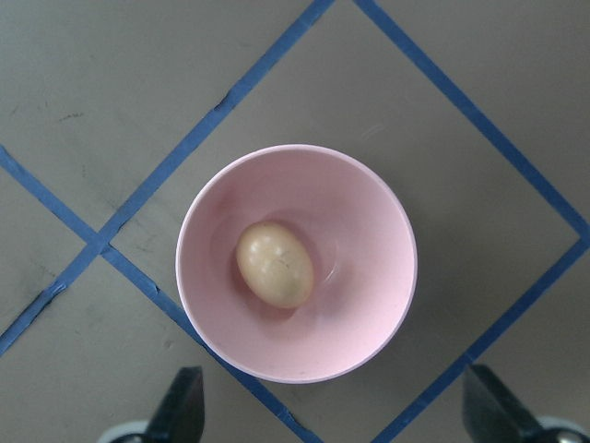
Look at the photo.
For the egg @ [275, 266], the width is 5.8 centimeters.
